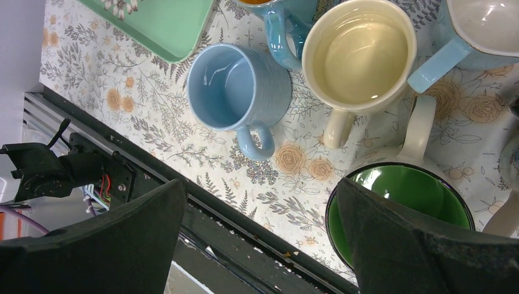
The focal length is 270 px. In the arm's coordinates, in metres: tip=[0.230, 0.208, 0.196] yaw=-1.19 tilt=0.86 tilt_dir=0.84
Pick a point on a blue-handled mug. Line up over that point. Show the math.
Blue-handled mug: at (289, 15)
Going straight down, the gripper lands at: (335, 147)
Error right in the image ~ -0.025 m
Error up in the image ~ 0.126 m
Image right, in the arm's axes = (cos(yaw), sin(yaw)) = (cos(-1.19), sin(-1.19)) = (0.372, -0.928)
Image up, in the arm's axes = (-sin(yaw), cos(yaw)) = (0.928, 0.372)
Move = error right * image right + error up * image up = -0.025 * (0.372, -0.928) + 0.126 * (0.928, 0.372) = (0.108, 0.070) m
Target = tip + move = (0.230, 0.208) + (0.108, 0.070) = (0.338, 0.278) m
Length of the move = sqrt(0.108**2 + 0.070**2) = 0.129 m
Lined up before the move (within 0.02 m)? 0.129 >= 0.02, so no
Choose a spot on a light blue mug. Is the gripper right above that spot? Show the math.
Light blue mug: at (238, 82)
Going straight down, the gripper lands at: (335, 147)
Error right in the image ~ -0.129 m
Error up in the image ~ 0.083 m
Image right, in the arm's axes = (cos(yaw), sin(yaw)) = (cos(-1.19), sin(-1.19)) = (0.372, -0.928)
Image up, in the arm's axes = (-sin(yaw), cos(yaw)) = (0.928, 0.372)
Move = error right * image right + error up * image up = -0.129 * (0.372, -0.928) + 0.083 * (0.928, 0.372) = (0.029, 0.151) m
Target = tip + move = (0.230, 0.208) + (0.029, 0.151) = (0.259, 0.359) m
Length of the move = sqrt(0.029**2 + 0.151**2) = 0.154 m
Lined up (within 0.02 m)? 0.154 >= 0.02, so no
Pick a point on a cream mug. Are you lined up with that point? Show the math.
Cream mug: at (359, 51)
Going straight down, the gripper lands at: (335, 147)
Error right in the image ~ 0.025 m
Error up in the image ~ 0.108 m
Image right, in the arm's axes = (cos(yaw), sin(yaw)) = (cos(-1.19), sin(-1.19)) = (0.372, -0.928)
Image up, in the arm's axes = (-sin(yaw), cos(yaw)) = (0.928, 0.372)
Move = error right * image right + error up * image up = 0.025 * (0.372, -0.928) + 0.108 * (0.928, 0.372) = (0.110, 0.017) m
Target = tip + move = (0.230, 0.208) + (0.110, 0.017) = (0.340, 0.225) m
Length of the move = sqrt(0.110**2 + 0.017**2) = 0.111 m
Lined up (within 0.02 m)? 0.111 >= 0.02, so no
